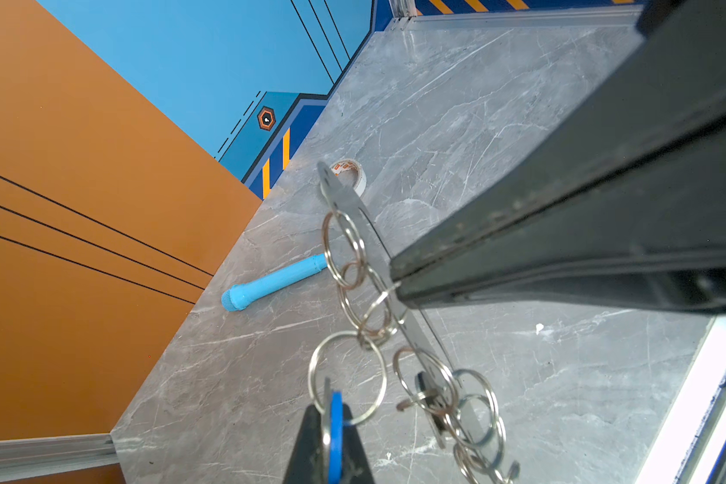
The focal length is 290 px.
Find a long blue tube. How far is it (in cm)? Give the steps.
Pixel: (241, 295)
Opposite edges: (223, 305), (324, 255)
Size in pixels = sqrt((324 - 223)^2 + (305 - 255)^2) = 113 px
Physical size: about 22.7 cm
Depth = focal length * physical size / size in pixels = 290 * 22.7 / 113 = 58.3 cm
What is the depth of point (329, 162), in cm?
64.9
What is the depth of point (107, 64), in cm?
42.7
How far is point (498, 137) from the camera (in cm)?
48.4
